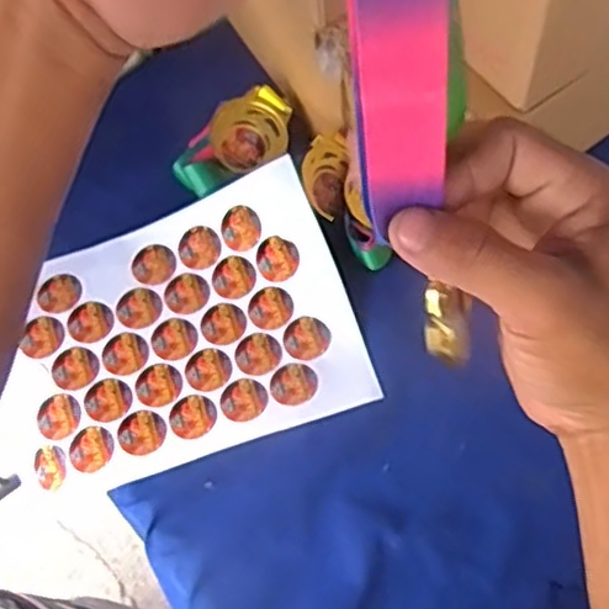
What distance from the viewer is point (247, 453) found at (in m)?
0.562

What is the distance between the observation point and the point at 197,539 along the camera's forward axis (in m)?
0.536

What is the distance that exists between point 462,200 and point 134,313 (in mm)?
416

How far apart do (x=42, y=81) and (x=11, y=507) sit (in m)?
1.439

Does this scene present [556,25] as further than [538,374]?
Yes

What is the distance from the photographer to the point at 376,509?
1.724 feet

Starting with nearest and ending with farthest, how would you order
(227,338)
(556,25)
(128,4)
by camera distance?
(128,4) → (556,25) → (227,338)

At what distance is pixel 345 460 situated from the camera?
54.7 cm

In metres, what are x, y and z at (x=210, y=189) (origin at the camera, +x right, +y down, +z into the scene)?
(-0.077, -0.094, 0.664)

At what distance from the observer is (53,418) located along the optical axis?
23.64 inches

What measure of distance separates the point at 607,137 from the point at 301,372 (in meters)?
0.344

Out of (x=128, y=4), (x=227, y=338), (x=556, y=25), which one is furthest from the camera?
(x=227, y=338)

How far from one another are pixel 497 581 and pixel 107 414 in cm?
31.7

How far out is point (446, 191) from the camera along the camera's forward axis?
26.7 centimetres

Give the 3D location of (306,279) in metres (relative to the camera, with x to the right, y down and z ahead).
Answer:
(0.003, -0.019, 0.623)

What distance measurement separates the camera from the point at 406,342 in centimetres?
59.0

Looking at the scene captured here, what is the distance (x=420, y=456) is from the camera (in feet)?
1.789

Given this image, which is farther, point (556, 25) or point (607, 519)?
point (556, 25)

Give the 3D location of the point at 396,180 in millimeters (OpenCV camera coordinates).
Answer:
(31, -41, 259)

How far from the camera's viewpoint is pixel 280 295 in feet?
2.054

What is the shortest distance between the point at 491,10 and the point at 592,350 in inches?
12.94

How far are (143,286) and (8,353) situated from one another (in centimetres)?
36.0

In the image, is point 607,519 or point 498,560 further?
point 498,560
